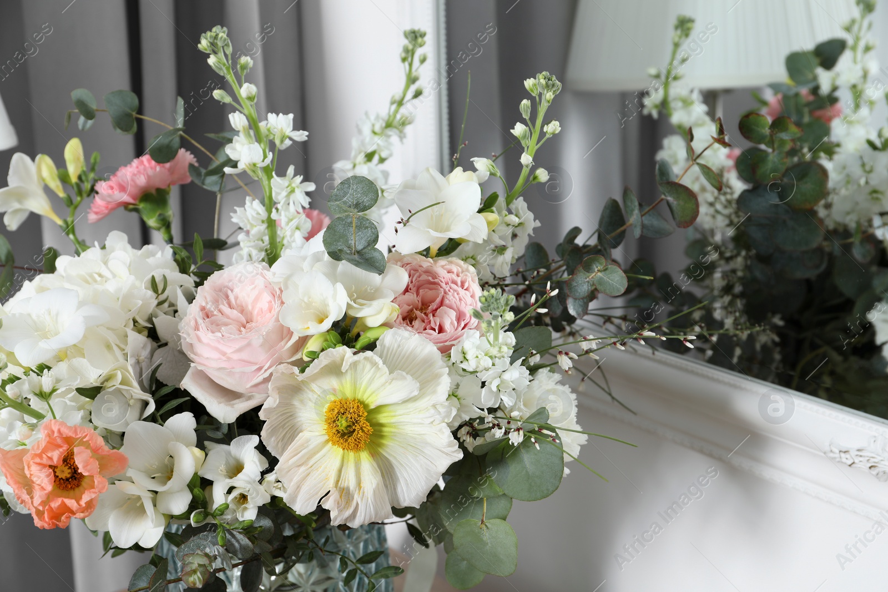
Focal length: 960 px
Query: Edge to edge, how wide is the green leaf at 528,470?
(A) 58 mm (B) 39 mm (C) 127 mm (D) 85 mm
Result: B
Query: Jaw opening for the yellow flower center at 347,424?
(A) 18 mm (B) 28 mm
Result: B
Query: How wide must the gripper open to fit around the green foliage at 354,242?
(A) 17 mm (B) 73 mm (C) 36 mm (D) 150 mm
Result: C
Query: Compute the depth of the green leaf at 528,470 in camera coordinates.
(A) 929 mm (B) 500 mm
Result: B
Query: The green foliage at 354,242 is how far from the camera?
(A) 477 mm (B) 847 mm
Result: A
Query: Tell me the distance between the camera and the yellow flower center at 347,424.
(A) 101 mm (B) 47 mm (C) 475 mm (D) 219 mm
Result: C
